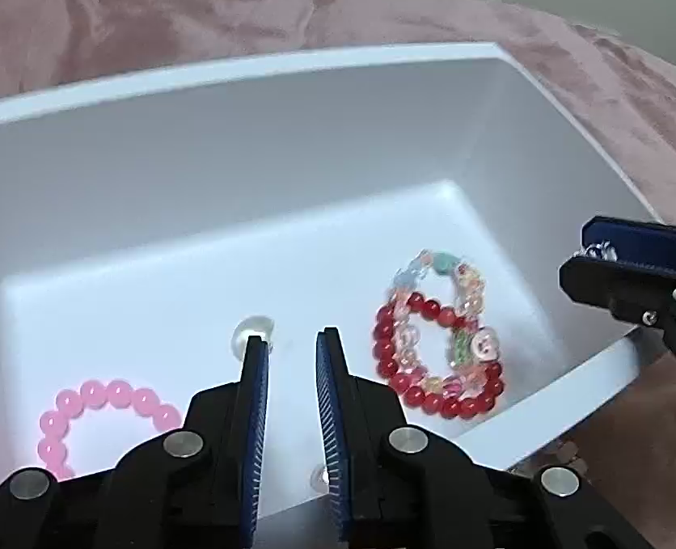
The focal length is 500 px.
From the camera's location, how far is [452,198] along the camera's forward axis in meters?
0.313

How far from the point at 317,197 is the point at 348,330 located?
76mm

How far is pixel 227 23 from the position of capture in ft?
1.282

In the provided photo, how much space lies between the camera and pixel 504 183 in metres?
0.275

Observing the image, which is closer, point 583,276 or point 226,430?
point 226,430

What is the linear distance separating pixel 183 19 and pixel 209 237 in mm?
254

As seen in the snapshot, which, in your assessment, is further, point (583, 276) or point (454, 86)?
point (454, 86)

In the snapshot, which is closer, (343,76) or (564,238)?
(343,76)

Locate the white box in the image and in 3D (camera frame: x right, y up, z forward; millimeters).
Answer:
[198,80], at (-55, 77, 182)

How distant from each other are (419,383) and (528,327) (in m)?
0.077

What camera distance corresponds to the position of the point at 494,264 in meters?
0.286

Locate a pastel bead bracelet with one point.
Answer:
[473, 290]

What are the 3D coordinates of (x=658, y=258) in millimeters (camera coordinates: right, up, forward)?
(122, 3, 159)

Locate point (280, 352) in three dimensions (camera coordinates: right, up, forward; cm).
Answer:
(-2.7, -3.7, 23.1)

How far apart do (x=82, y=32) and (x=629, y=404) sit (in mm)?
518

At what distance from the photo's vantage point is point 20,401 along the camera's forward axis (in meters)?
0.185

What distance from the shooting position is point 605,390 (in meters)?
0.134

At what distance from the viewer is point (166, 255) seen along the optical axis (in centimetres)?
24.6

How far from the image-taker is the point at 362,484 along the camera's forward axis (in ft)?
0.247
